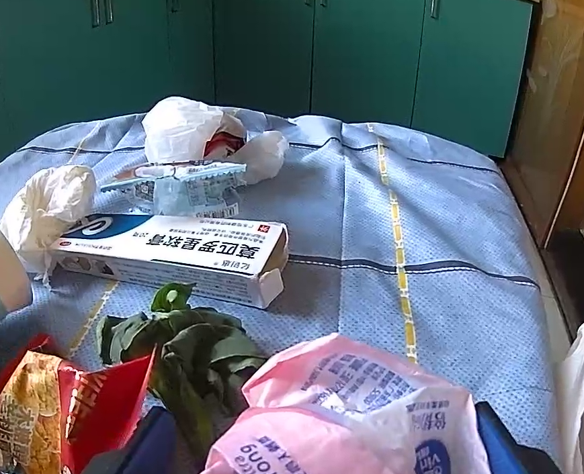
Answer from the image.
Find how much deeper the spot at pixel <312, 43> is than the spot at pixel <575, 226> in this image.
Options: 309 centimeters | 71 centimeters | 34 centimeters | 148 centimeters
34 centimeters
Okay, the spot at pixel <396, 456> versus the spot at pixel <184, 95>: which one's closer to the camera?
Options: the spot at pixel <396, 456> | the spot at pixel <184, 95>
the spot at pixel <396, 456>
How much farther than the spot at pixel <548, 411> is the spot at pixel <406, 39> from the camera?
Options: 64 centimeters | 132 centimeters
132 centimeters
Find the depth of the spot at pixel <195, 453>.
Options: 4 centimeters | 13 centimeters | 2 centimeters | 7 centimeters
13 centimeters
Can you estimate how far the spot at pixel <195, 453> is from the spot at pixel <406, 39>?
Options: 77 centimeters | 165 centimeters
165 centimeters
